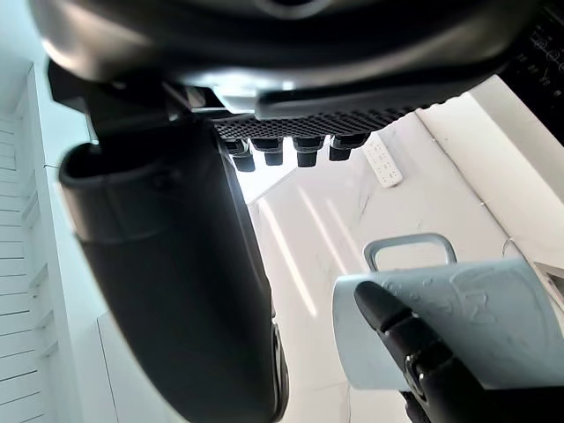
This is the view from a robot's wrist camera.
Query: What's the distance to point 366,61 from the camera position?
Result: The distance from the camera to point 366,61 is 4.9 cm.
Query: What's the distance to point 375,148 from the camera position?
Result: The distance from the camera to point 375,148 is 98.6 cm.
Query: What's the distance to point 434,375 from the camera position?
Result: The distance from the camera to point 434,375 is 10.4 cm.
